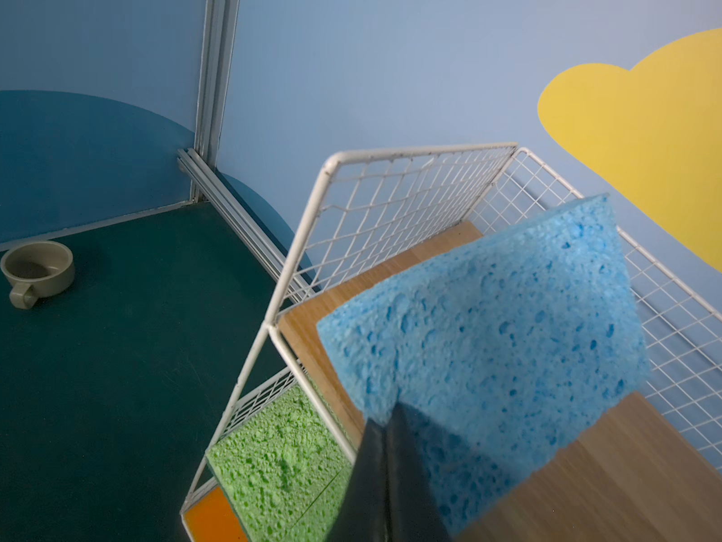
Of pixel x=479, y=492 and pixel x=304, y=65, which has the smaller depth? pixel x=479, y=492
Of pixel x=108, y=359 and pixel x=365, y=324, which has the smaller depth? pixel x=365, y=324
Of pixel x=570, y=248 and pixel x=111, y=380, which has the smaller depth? pixel x=570, y=248
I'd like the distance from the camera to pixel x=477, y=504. 9.1 centimetres
